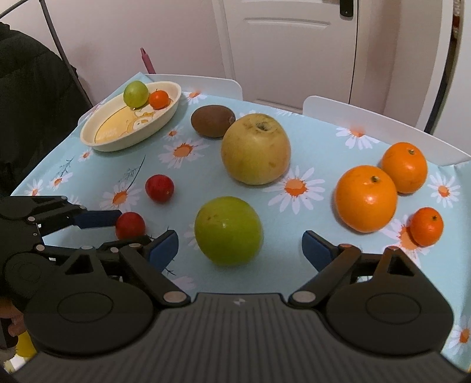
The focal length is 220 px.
How far off is the big green fruit from whoever took this picture (inches)? Number only.
Answer:
5.8
Edge to edge, how wide is the big green fruit (inches)? Number only.
Answer:
2.0
